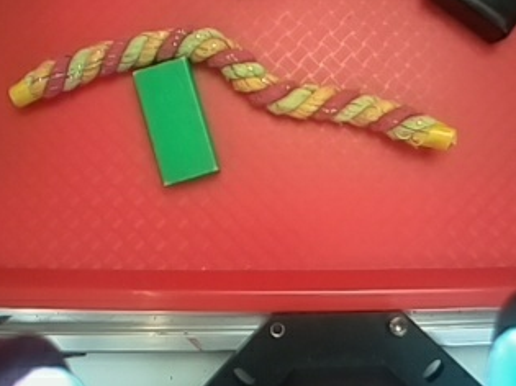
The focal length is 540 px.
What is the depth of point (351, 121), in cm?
27.2
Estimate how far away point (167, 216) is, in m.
0.277
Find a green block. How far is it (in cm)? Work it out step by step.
Location: (176, 123)
Endpoints: (158, 63), (193, 180)
Apparent size = √((193 - 158)² + (180 - 63)²) = 122 px
Actual size ≈ 6.0 cm
Depth = focal length · actual size / apparent size = 540 · 6.0 / 122 = 26.6 cm
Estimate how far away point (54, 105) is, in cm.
28.1
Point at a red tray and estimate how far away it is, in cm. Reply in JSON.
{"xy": [289, 242], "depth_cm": 27.7}
